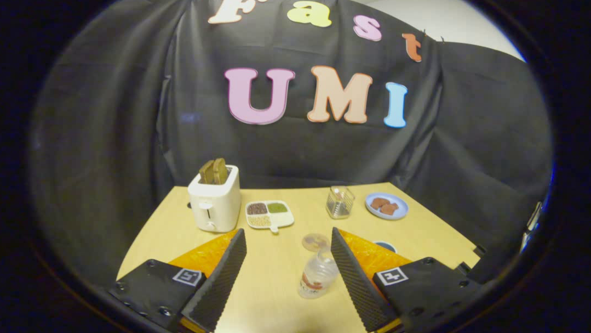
I need the actual distance from the spot at pixel x=189, y=221 to the spot at pixel x=249, y=58, not the on-screen one. Measure in meters. Answer in JSON. Answer: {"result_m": 0.799}
The spot at pixel x=340, y=202 is how far from the camera (meters)? Answer in JSON. Answer: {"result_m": 0.579}
Quick check: how far is the spot at pixel x=395, y=139 from the spot at pixel x=255, y=125 (meters)? Answer in JSON. Answer: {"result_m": 0.797}
